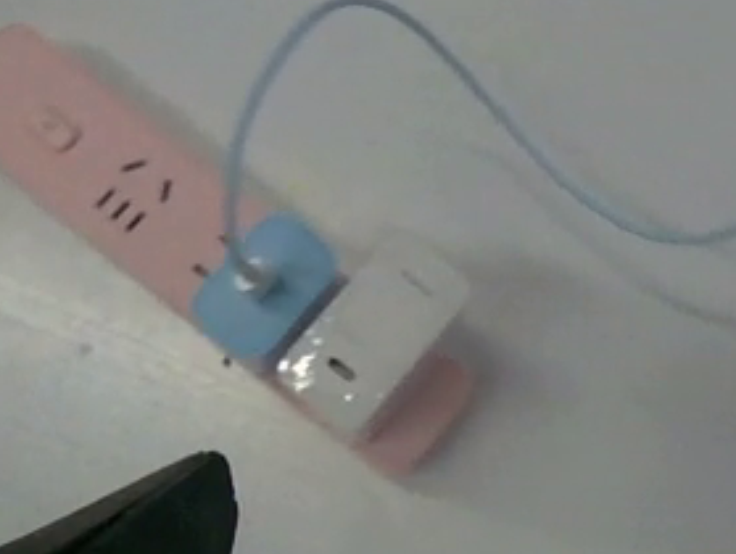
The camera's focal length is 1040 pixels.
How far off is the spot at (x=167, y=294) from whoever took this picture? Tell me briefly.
Somewhere near 35.7 cm.
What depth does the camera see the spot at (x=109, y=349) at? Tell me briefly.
Close to 38.1 cm.
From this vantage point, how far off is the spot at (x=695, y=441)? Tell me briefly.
About 35.7 cm.
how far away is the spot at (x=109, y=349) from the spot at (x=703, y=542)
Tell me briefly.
Best guess: 21.9 cm.
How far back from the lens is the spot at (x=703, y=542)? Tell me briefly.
34.8 cm.
